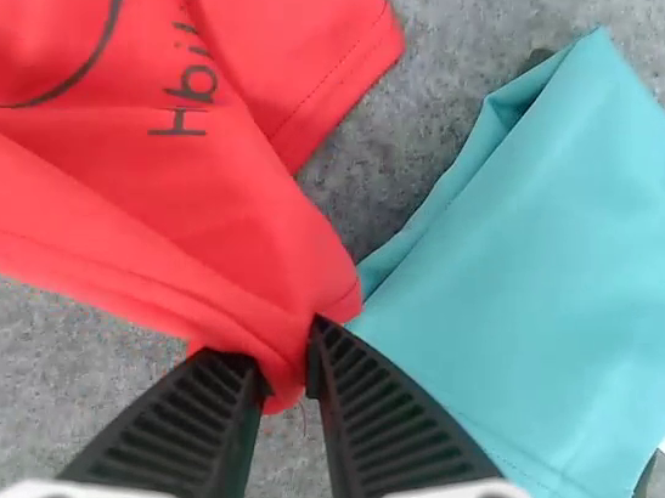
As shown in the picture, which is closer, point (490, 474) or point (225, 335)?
point (490, 474)

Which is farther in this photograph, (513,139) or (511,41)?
(511,41)

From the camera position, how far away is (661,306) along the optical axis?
217 millimetres

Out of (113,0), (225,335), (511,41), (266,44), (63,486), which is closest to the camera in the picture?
(63,486)

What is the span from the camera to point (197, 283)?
0.405 ft

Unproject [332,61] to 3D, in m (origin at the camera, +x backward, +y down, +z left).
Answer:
(-0.212, -0.073, 0.000)

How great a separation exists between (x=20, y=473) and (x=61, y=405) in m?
0.03

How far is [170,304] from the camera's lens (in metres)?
0.12

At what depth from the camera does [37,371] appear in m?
0.20

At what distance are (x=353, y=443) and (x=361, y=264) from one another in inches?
4.66

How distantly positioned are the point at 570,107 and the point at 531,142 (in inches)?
0.68

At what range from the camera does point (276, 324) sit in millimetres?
129

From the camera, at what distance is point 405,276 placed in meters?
0.20

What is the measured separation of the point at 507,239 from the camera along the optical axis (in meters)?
0.20

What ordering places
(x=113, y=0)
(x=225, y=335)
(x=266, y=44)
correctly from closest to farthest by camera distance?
(x=225, y=335), (x=113, y=0), (x=266, y=44)

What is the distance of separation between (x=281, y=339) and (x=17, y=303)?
126 millimetres

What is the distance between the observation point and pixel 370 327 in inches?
7.70

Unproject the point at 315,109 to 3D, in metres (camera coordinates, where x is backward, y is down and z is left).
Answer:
(-0.213, -0.054, 0.007)

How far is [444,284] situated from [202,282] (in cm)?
10.2

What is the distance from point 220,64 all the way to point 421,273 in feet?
0.35

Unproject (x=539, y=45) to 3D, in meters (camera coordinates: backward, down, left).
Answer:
(-0.239, -0.090, -0.091)

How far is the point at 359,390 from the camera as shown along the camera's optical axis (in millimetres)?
106

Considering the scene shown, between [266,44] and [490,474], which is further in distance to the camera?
[266,44]
